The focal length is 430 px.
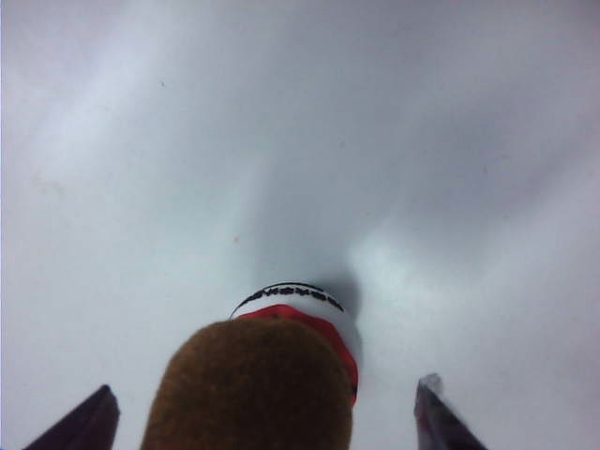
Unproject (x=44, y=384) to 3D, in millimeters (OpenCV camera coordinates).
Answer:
(-138, 86, 227)

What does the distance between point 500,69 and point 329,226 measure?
0.09 metres

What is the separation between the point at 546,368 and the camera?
0.602 ft

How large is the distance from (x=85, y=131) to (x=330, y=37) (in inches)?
4.46

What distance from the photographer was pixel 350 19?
16.1cm

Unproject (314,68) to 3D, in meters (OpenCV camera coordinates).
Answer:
(0.004, -0.061, 0.168)

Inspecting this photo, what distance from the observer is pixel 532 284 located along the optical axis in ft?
0.57

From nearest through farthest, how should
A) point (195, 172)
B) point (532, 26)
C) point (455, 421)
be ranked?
point (455, 421) < point (532, 26) < point (195, 172)

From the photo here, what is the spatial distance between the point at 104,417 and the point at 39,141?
0.497 feet

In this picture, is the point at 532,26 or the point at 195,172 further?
the point at 195,172

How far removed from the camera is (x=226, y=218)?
189mm

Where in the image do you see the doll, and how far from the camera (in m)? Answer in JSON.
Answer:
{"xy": [344, 322], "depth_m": 0.169}

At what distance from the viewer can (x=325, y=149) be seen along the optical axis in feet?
0.57

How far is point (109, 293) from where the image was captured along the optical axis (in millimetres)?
207

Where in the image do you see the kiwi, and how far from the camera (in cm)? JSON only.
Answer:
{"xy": [249, 384], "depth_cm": 9.1}

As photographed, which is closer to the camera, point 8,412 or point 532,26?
point 532,26

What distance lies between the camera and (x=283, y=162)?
179mm

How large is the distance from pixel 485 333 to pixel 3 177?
230mm

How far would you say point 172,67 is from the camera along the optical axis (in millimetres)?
176
